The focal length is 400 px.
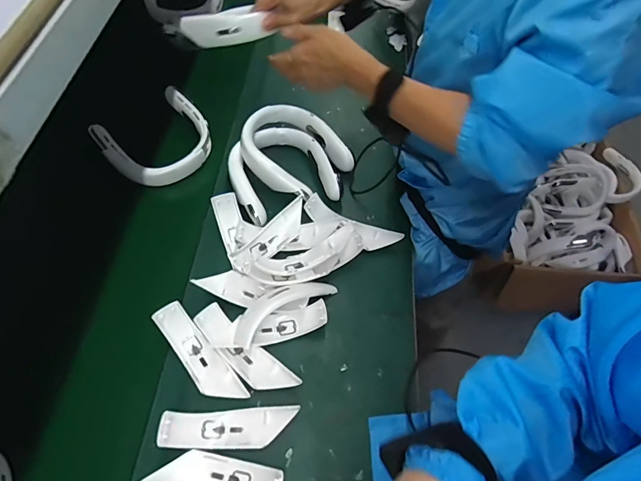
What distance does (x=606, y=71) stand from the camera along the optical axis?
34.9cm

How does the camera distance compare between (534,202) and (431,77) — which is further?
(534,202)

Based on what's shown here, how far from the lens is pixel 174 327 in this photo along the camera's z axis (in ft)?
2.03

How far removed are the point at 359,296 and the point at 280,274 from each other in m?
0.14

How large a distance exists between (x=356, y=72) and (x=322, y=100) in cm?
43.5

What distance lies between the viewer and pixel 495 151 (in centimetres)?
43.1

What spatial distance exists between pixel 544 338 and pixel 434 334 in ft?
2.26

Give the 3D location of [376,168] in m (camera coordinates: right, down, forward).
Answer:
(0.116, -0.147, 0.802)

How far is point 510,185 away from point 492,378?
0.23m

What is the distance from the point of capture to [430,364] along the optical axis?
1.00m

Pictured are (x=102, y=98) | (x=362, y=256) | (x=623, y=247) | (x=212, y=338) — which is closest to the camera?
(x=212, y=338)

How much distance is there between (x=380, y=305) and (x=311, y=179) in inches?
11.79

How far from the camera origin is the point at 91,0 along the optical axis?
1.212 ft

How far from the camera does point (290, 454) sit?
0.56 metres

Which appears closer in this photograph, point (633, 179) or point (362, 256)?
point (362, 256)

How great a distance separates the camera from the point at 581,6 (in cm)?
33.2

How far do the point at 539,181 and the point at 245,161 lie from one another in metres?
1.24

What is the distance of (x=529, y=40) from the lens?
371 mm

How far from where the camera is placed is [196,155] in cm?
81.0

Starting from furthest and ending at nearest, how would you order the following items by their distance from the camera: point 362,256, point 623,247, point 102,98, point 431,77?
1. point 623,247
2. point 102,98
3. point 362,256
4. point 431,77

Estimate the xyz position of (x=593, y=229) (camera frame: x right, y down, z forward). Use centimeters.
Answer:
(99.3, -4.1, 139.0)

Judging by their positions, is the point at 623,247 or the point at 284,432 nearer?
the point at 284,432

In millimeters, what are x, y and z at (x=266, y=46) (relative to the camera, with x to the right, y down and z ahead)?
(-125, -455, 938)
